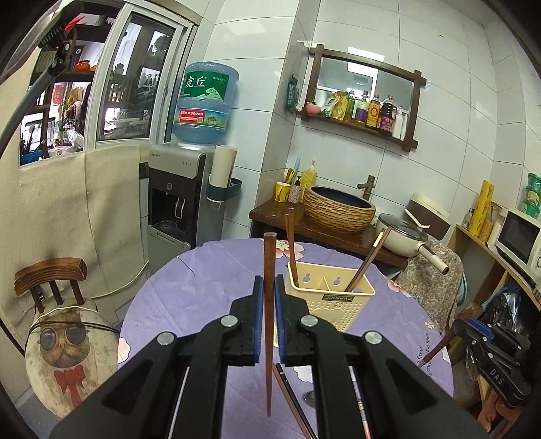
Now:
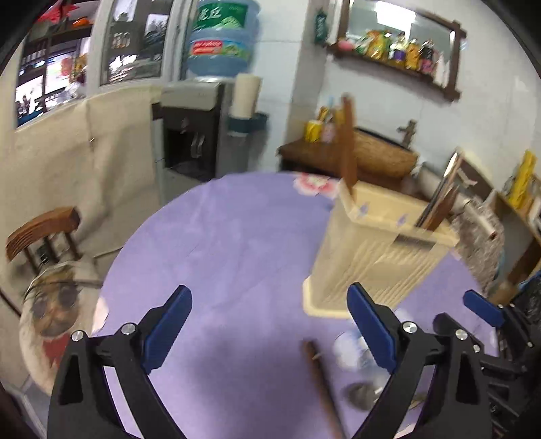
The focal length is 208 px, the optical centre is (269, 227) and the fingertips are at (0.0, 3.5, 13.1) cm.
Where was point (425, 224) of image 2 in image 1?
[355, 281]
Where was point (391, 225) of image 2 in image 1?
[327, 286]
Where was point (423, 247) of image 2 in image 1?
[345, 298]
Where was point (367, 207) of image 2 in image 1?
[308, 276]
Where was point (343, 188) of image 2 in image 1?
[288, 265]
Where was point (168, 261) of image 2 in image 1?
[171, 312]
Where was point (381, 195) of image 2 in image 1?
[319, 265]
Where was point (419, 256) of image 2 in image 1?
[345, 304]
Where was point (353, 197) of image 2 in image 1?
[297, 270]
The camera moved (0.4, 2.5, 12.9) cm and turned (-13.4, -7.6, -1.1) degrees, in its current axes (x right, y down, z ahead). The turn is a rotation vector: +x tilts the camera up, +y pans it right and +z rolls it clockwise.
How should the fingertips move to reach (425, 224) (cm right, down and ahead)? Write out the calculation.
In image 1: (355, 281)
Lens distortion: too large to triangulate
Depth by eye ≈ 20.3 cm
Right of the camera ≈ 19.1 cm
Down from the camera ≈ -0.4 cm
Offset = (right, down, depth) - fingertips = (19.1, -0.4, 20.3) - (0.0, 3.5, 13.1) = (19.1, -3.9, 7.2) cm
Would closing now pinch that exact spot? no
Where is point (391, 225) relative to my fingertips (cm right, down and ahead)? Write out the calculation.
In image 1: (327, 286)
Lens distortion: too large to triangulate
Depth by eye ≈ 15.2 cm
Right of the camera ≈ 10.2 cm
Down from the camera ≈ -0.2 cm
Offset = (right, down, depth) - fingertips = (10.2, -0.2, 15.2) - (0.0, 3.5, 13.1) = (10.2, -3.7, 2.1) cm
Would closing now pinch that exact spot? no
